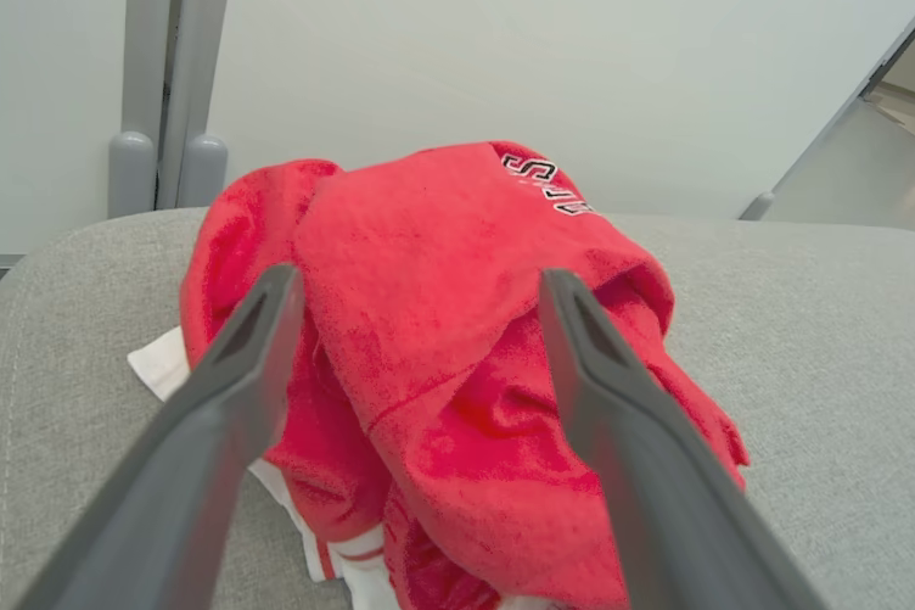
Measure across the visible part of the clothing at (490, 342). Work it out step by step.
Physical size ≈ 14.3 cm
Edges: (308, 524), (610, 225)
Size in pixels = √((610 - 308)² + (524 - 225)²) = 425 px
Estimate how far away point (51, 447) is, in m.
0.233
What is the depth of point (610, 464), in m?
0.078
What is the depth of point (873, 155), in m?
2.951
